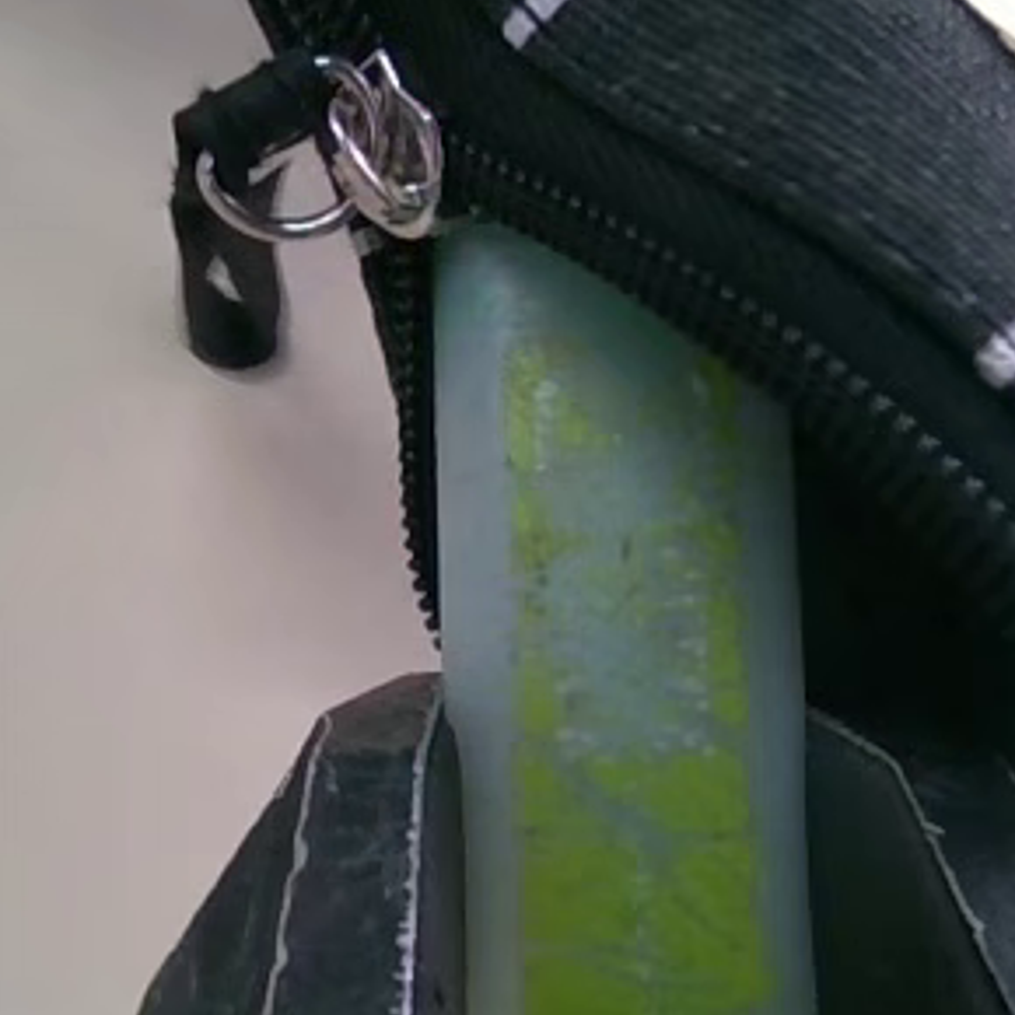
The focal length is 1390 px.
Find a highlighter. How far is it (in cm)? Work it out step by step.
Location: (621, 789)
Endpoints: (462, 813), (801, 800)
Span in the image = sqrt((801 - 462)^2 + (813 - 800)^2) = 339 px
Real span ≈ 2.1 cm
Depth = focal length * real span / span in the image = 1390 * 2.1 / 339 = 8.6 cm
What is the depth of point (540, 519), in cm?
8.8
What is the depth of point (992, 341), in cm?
7.6
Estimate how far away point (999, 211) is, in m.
0.08
